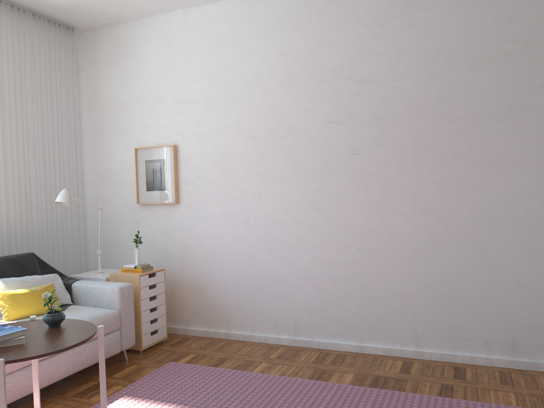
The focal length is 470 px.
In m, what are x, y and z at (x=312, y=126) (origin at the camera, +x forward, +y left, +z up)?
(3.74, -0.32, 0.68)

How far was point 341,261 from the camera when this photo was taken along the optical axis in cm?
370

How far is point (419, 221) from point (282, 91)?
1.50 meters

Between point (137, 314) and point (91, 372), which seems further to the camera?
point (137, 314)

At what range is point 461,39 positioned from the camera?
130 inches

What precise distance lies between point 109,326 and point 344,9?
2943 millimetres

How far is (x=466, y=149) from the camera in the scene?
10.9ft

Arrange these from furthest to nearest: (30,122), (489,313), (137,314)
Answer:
(30,122) → (137,314) → (489,313)

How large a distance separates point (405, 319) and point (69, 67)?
12.3ft

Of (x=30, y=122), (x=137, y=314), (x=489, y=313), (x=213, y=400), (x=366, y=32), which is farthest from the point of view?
(x=30, y=122)

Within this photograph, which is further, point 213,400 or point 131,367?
point 131,367

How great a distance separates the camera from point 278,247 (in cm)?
391

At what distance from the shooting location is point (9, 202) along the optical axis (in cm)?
387

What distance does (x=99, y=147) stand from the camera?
15.1 ft

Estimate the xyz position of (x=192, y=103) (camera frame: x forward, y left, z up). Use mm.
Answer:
(4165, 707, 958)

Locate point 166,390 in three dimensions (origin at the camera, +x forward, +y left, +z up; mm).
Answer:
(3035, 683, -1147)

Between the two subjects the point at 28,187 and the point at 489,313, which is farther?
the point at 28,187

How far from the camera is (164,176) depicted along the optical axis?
4261 millimetres

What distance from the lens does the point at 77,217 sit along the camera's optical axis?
4.51m

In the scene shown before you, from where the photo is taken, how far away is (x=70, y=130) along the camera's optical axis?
14.5ft

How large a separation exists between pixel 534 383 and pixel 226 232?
2505mm

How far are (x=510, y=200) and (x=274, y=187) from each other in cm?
174

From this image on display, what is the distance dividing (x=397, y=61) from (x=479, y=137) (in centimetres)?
81
